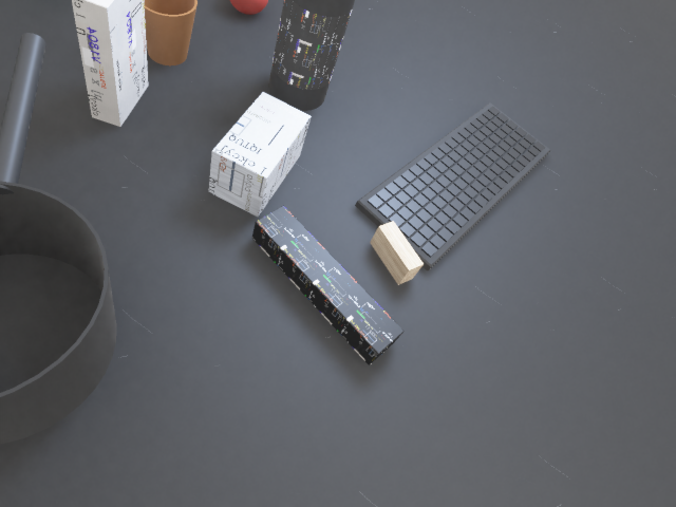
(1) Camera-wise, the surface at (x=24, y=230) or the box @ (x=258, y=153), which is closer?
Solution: The surface at (x=24, y=230)
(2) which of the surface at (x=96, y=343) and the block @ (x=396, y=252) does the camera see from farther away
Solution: The block @ (x=396, y=252)
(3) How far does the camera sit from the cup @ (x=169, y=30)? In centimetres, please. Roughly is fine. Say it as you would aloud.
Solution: Sixty-nine centimetres
